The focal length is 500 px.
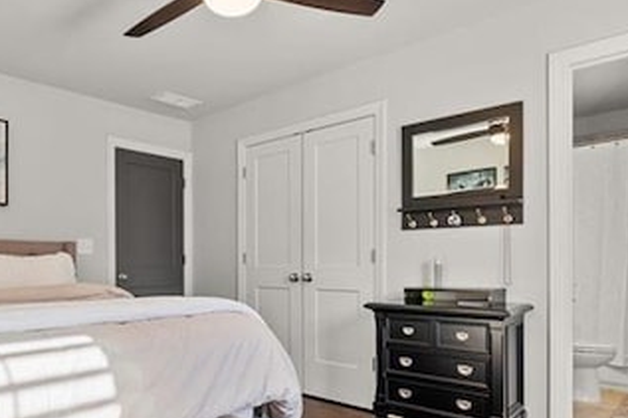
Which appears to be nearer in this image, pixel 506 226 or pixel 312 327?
pixel 506 226

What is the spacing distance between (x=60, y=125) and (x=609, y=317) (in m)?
4.63

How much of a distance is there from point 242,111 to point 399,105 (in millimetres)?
1442

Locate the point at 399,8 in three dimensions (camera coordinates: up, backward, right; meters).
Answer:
(1.07, -3.00, 0.42)

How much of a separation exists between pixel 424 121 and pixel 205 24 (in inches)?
57.8

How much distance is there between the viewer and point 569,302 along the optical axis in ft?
9.26

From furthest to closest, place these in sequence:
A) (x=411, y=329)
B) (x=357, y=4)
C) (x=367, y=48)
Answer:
(x=367, y=48) → (x=411, y=329) → (x=357, y=4)

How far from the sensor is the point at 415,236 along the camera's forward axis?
336 centimetres

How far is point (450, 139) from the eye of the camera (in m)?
3.28

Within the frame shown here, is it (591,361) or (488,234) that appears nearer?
(488,234)

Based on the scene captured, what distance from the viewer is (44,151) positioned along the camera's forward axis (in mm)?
3580

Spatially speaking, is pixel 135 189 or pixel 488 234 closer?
pixel 488 234

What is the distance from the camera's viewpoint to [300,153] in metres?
3.96

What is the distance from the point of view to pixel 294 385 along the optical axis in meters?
2.18

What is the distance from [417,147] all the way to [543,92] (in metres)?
0.73

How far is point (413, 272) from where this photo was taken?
11.0 feet

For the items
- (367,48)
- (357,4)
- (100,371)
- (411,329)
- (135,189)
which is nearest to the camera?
(100,371)

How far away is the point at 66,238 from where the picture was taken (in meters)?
3.63

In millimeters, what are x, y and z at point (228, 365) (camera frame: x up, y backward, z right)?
(-624, -1892, -346)

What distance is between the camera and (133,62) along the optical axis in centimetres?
336

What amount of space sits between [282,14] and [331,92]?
981mm

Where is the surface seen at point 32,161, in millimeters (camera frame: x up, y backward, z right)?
(357, -3491, -2111)

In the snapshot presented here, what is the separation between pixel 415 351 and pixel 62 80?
10.1 ft
